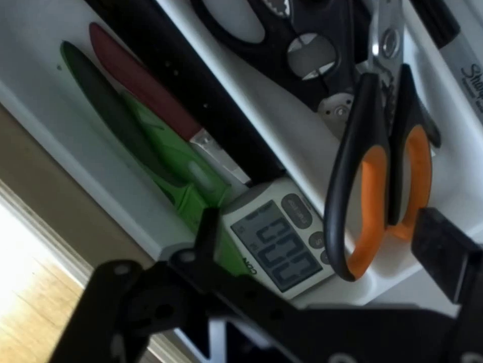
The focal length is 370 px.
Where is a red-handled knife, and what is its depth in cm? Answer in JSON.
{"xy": [141, 79], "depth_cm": 22.4}
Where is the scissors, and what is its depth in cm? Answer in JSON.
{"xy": [369, 195], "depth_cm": 20.1}
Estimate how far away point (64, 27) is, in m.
0.217
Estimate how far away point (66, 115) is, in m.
0.216
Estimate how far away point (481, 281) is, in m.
0.096
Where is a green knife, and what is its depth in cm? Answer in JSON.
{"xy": [172, 160], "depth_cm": 24.0}
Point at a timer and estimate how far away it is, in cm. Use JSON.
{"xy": [275, 245], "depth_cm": 25.1}
